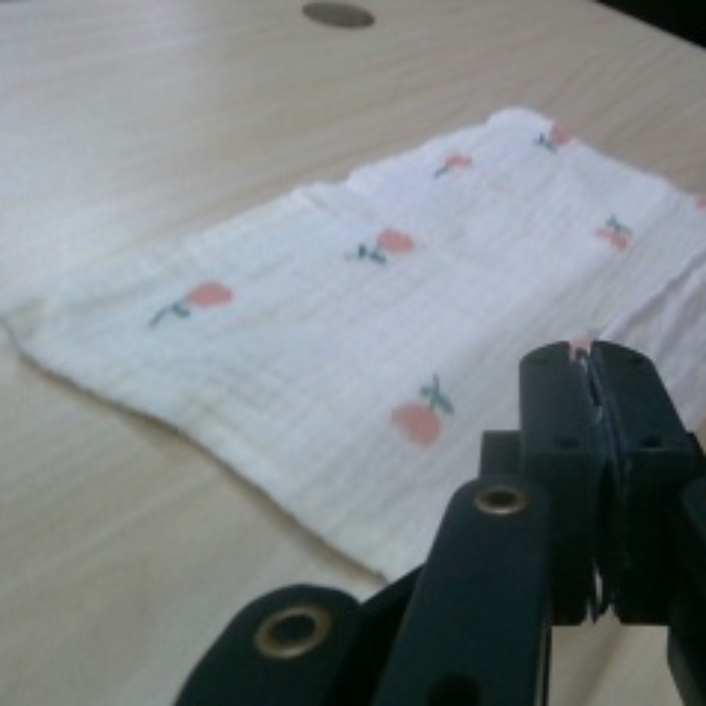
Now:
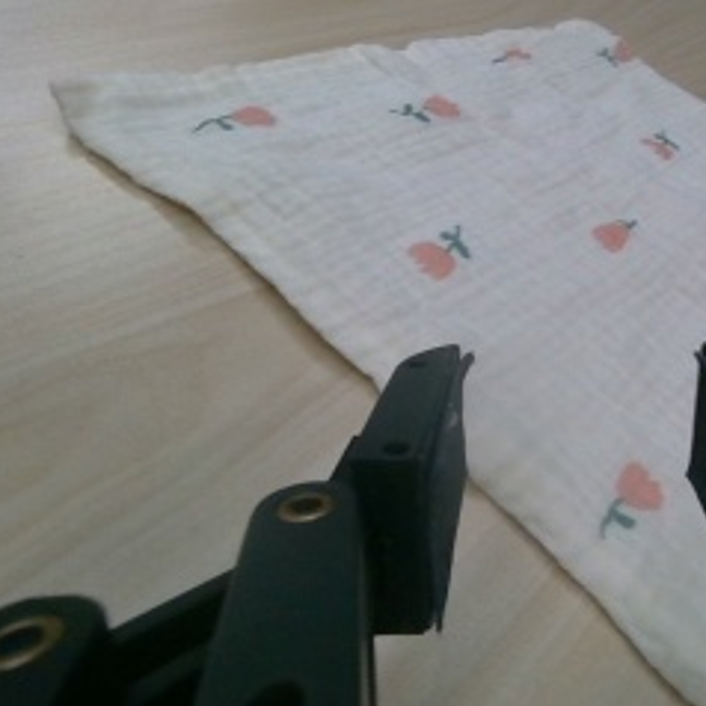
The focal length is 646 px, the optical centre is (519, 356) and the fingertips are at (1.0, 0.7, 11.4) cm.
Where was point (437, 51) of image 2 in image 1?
[379, 176]
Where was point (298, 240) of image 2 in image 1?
[279, 433]
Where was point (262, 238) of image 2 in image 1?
[242, 439]
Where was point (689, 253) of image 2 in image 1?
[668, 352]
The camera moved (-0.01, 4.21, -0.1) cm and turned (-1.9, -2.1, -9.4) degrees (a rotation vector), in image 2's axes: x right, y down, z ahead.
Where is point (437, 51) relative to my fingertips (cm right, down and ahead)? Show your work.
In image 1: (379, 176)
Lens distortion: small
Corrected for the turn = (379, 176) rotated by (1.9, 2.1, 9.4) degrees = (435, 135)
Disparity in y = 135 - 51 = 84 px
Pixels from centre = 135 - 356 = -221 px
Depth = (focal length × move down - pixels from centre × move ahead) / disparity = (646 × 4.21 - (-221) × (-0.1)) / 84 = (2719.66 - 22.1) / 84 = 2697.56 / 84 = 32.1 cm
Right of the camera = (x - centre x) × depth / focal length = (437 - 519) × 32.1 / 646 = -4.1 cm
Down from the camera = (y - centre y) × depth / focal length = (51 - 356) × 32.1 / 646 = -15.2 cm
Offset = (right, down, depth) - fingertips = (-4.1, -15.2, 32.1) - (1.0, 0.7, 11.4) = (-5.1, -15.9, 20.7) cm
If I closed now, would that point be between the fingertips? no
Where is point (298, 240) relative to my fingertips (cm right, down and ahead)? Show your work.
In image 1: (279, 433)
Lens distortion: small
Corrected for the turn = (279, 433) rotated by (1.9, 2.1, 9.4) degrees = (299, 373)
Disparity in y = 373 - 240 = 133 px
Pixels from centre = 373 - 356 = 17 px
Depth = (focal length × move down - pixels from centre × move ahead) / disparity = (646 × 4.21 - 17 × (-0.1)) / 133 = (2719.66 - (-1.7)) / 133 = 2721.36 / 133 = 20.5 cm
Right of the camera = (x - centre x) × depth / focal length = (298 - 519) × 20.5 / 646 = -7.0 cm
Down from the camera = (y - centre y) × depth / focal length = (240 - 356) × 20.5 / 646 = -3.7 cm
Offset = (right, down, depth) - fingertips = (-7.0, -3.7, 20.5) - (1.0, 0.7, 11.4) = (-8.0, -4.4, 9.1) cm
If I closed now, would that point be between the fingertips? no
